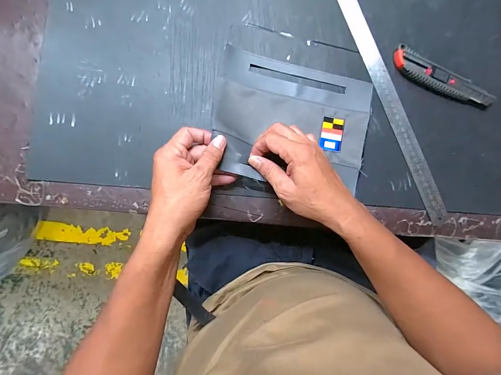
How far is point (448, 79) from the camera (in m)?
0.38
